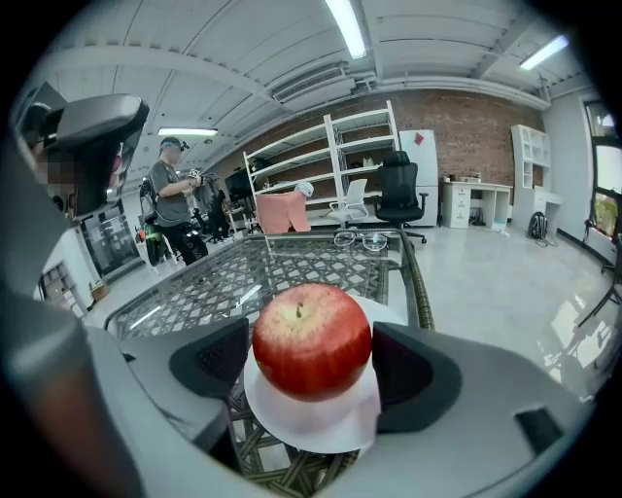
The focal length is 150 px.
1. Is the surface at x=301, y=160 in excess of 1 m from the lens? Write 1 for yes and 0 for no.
1
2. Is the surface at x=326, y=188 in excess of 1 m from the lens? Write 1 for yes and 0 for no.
1
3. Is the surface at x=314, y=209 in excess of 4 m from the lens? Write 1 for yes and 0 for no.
0
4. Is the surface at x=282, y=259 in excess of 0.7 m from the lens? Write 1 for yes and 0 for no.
0
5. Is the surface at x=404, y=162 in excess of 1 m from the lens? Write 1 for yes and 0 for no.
1
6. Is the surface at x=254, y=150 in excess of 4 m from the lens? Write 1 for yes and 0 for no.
0
